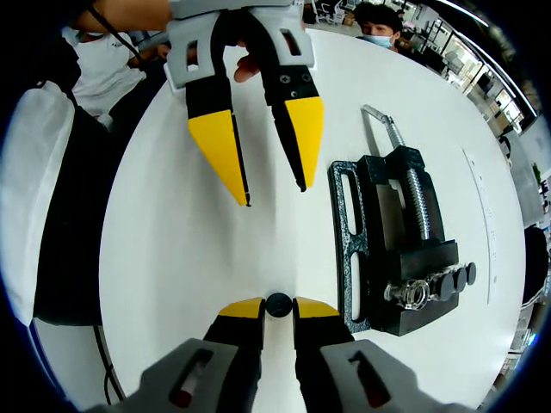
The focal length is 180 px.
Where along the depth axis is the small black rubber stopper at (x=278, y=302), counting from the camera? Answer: 0.115 m
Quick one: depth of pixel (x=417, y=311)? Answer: 0.084 m
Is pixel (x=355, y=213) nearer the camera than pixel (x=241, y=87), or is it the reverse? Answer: pixel (x=355, y=213)
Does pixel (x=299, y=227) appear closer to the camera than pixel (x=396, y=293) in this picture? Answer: no
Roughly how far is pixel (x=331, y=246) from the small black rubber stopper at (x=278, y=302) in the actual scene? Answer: 0.061 m
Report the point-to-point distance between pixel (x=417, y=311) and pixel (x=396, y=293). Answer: 0.024 m
